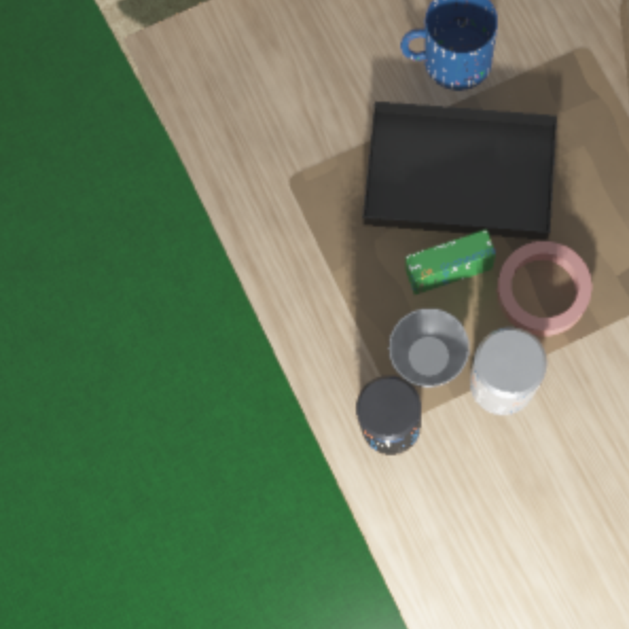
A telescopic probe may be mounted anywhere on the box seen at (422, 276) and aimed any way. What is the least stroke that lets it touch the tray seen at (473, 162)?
About 1.3 cm
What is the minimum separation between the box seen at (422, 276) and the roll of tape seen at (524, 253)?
About 1.1 cm
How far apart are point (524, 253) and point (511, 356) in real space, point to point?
About 16.6 cm
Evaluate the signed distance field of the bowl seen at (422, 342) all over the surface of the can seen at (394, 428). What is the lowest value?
About 1.3 cm
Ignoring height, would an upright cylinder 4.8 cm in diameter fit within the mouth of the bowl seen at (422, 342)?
Yes
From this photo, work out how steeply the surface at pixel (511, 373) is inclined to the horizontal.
About 0 deg
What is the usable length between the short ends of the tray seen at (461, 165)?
About 21.0 cm
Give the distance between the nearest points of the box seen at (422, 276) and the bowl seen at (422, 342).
About 3.0 cm
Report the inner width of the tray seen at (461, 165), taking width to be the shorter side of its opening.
About 14.1 cm
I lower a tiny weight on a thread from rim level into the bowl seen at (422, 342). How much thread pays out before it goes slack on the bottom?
About 4.3 cm
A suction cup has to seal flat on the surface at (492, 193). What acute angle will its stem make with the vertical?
About 0 deg
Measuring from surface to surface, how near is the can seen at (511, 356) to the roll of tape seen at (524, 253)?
About 2.8 cm
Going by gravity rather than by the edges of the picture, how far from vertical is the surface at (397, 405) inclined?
About 90 deg
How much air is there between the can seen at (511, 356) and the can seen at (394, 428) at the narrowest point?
About 6.4 cm
